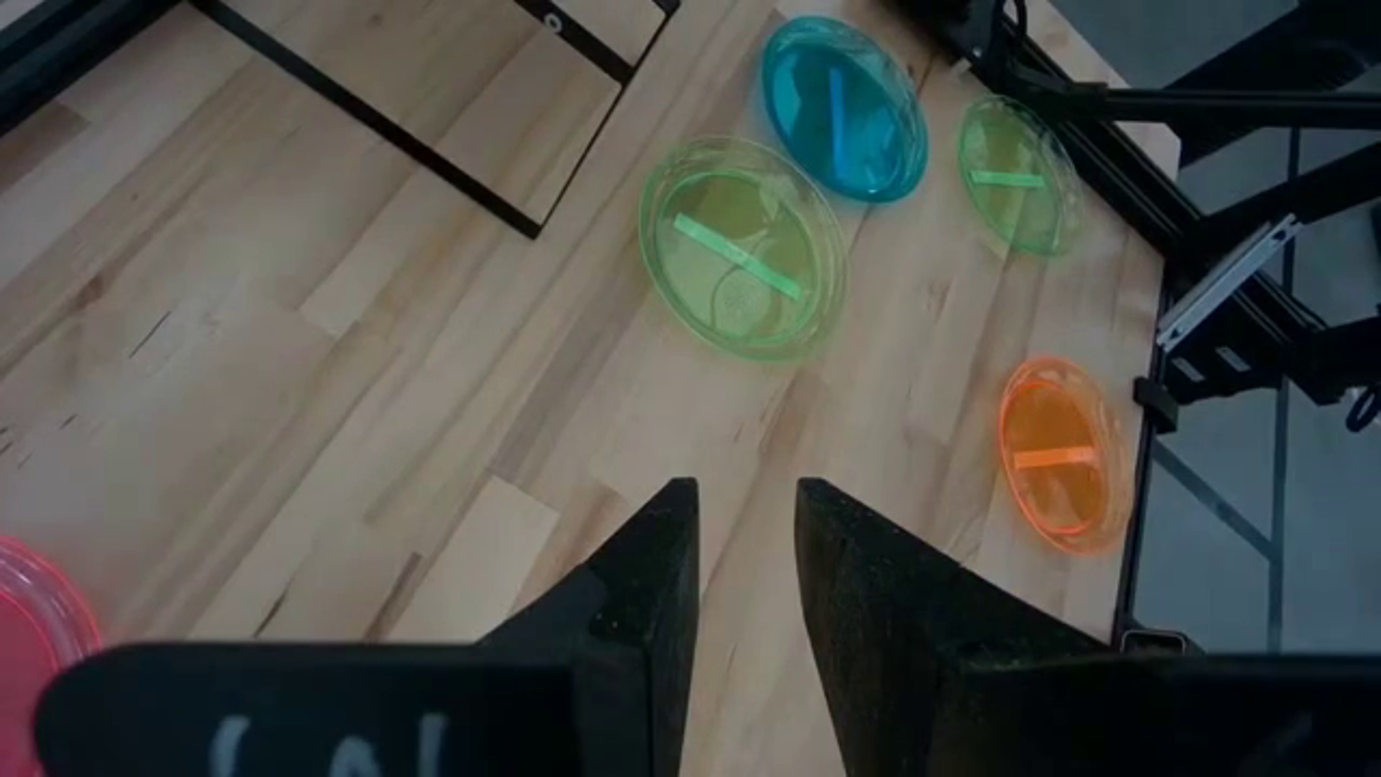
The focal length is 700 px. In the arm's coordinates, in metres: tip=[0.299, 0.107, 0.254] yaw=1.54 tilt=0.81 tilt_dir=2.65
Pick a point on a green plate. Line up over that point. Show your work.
Green plate: at (736, 219)
Where the gripper would land: (484, 609)
Offset right in the picture ≈ 0.137 m
Offset up in the picture ≈ 0.252 m
Picture right, in the arm's axes = (cos(yaw), sin(yaw)) = (cos(1.54), sin(1.54)) = (0.031, 1.000)
Picture up, in the arm's axes = (-sin(yaw), cos(yaw)) = (-1.000, 0.031)
Move = offset right × picture right + offset up × picture up = 0.137 × (0.031, 1.000) + 0.252 × (-1.000, 0.031) = (-0.248, 0.145) m
New position = tip + move = (0.299, 0.107) + (-0.248, 0.145) = (0.051, 0.252) m
Distance to move = √((-0.248)² + 0.145²) = 0.287 m
Already lined up (within 0.02 m)? 0.287 ≥ 0.02, so no
